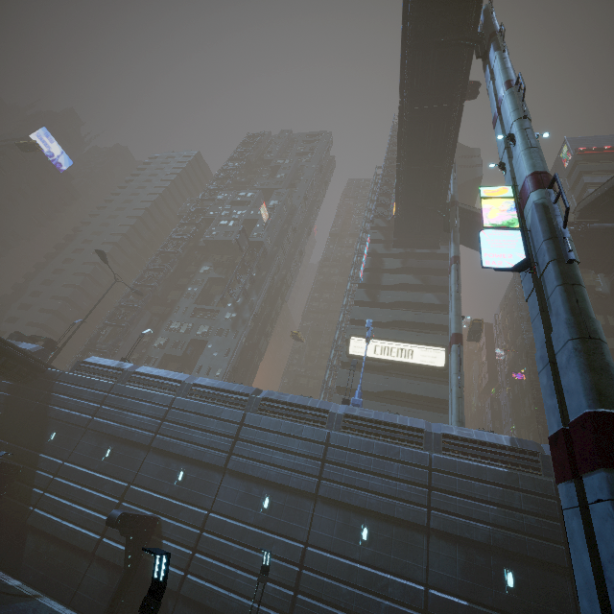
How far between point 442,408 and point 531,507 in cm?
1606

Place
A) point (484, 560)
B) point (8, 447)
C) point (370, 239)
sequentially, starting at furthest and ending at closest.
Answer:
point (370, 239)
point (8, 447)
point (484, 560)

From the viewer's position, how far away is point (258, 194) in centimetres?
6031

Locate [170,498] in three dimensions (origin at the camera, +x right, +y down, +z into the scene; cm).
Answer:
(-855, 1197, 1920)

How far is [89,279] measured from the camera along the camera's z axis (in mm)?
61500

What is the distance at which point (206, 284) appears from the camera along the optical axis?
171 ft

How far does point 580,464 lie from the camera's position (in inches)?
254

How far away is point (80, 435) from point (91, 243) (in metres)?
57.9

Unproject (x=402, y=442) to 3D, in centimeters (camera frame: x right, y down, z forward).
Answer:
(581, 826, 1867)

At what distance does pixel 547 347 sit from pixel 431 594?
13393mm

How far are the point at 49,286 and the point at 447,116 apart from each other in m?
71.9

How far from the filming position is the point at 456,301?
26750 mm

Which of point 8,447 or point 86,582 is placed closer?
point 86,582

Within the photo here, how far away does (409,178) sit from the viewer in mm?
35281

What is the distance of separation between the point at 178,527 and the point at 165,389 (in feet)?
32.2

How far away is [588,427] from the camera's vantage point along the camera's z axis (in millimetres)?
6316

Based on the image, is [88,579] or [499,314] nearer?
[88,579]

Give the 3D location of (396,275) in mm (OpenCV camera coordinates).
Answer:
(12098, -4205, 41406)

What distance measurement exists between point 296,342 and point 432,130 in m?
50.0

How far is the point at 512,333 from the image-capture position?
1860 inches

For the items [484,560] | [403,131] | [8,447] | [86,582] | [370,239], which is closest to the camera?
[484,560]

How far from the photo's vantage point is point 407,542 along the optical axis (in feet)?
51.2

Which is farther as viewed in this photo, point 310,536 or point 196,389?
point 196,389
